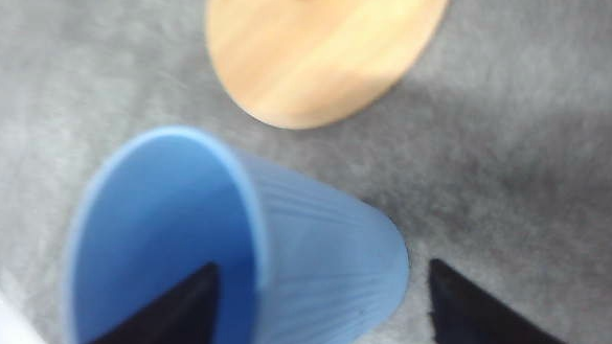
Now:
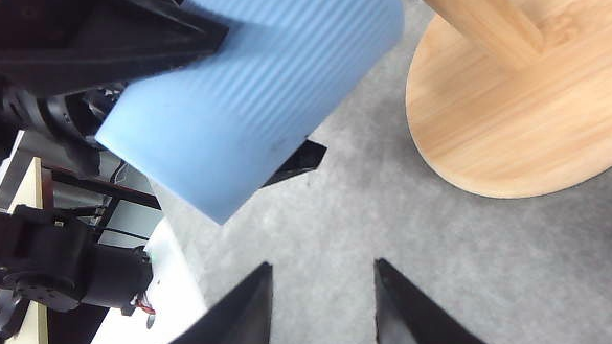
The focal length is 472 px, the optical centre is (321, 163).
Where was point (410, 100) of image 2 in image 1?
[216, 49]
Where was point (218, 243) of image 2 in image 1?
[36, 260]
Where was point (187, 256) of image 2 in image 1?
[2, 286]
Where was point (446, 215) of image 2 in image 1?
[274, 159]
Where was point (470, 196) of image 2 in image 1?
[290, 132]
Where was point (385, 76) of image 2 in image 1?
[185, 32]
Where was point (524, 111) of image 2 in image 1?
[322, 36]
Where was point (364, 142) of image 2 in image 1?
[177, 106]
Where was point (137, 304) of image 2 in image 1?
out of view
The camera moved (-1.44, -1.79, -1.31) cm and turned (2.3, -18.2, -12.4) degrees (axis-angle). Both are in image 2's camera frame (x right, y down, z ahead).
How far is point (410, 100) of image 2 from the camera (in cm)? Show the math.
In image 1: (216, 49)
Lens distortion: small
With the camera's turn undone = (216, 49) rotated by (-2.3, 18.2, 12.4) degrees = (391, 67)
Parallax in y = 67 - 100 = -33 px
Pixels from centre = 67 - 163 = -96 px
Depth = (focal length · move down - pixels from centre · move ahead) / parallax = (472 · (-1.79) - (-96) · (-1.31)) / (-33) = (-844.88 - 125.76) / (-33) = -970.64 / (-33) = 29.4 cm
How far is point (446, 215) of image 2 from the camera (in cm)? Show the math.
In image 1: (274, 159)
Lens distortion: small
With the camera's turn undone = (274, 159) rotated by (-2.3, 18.2, 12.4) degrees = (424, 184)
Parallax in y = 184 - 215 = -31 px
Pixels from centre = 184 - 163 = 21 px
Depth = (focal length · move down - pixels from centre · move ahead) / parallax = (472 · (-1.79) - 21 · (-1.31)) / (-31) = (-844.88 - (-27.51)) / (-31) = -817.37 / (-31) = 26.4 cm
